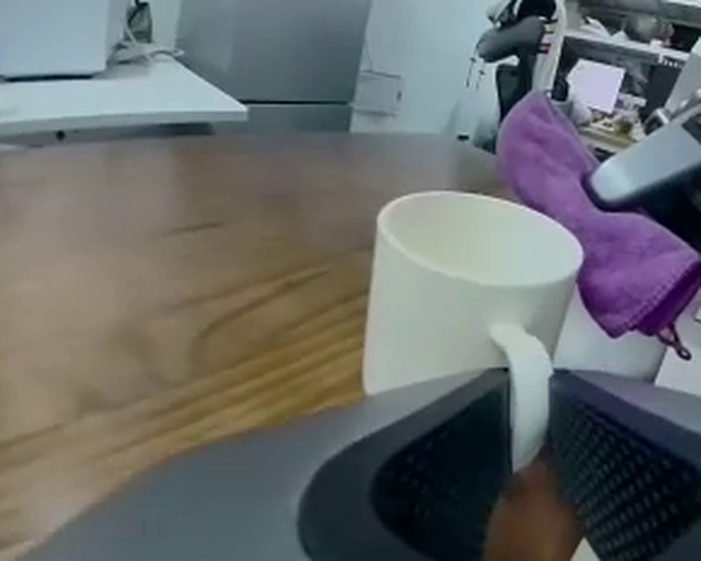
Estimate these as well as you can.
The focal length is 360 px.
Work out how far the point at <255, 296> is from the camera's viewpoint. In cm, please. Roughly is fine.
About 26 cm from the camera.
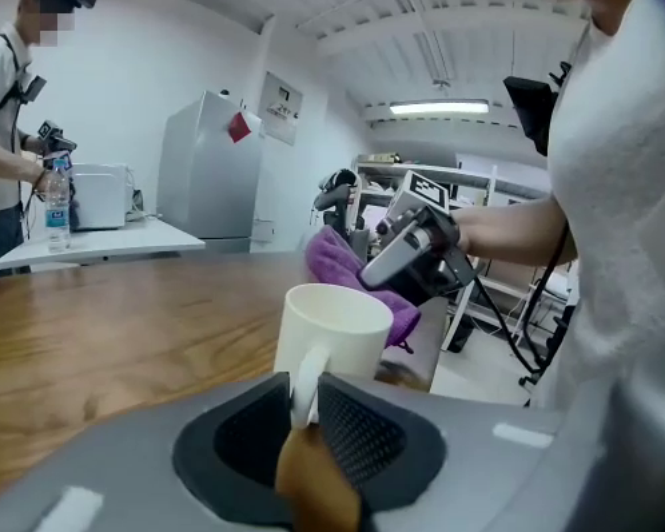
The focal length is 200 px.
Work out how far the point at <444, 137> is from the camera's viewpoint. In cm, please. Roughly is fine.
About 306 cm from the camera.
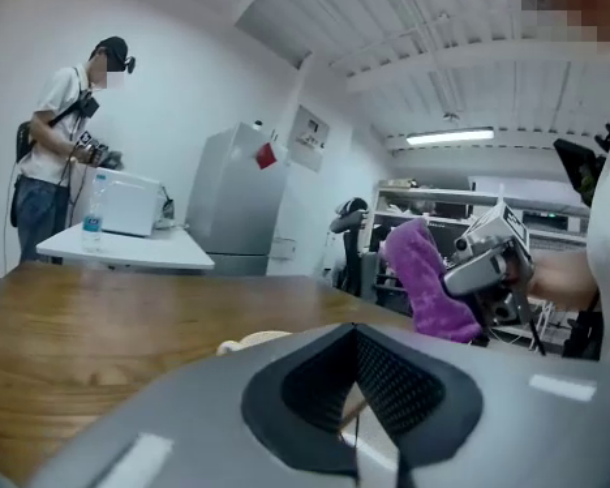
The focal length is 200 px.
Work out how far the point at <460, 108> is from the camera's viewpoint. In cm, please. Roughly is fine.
About 188 cm from the camera.
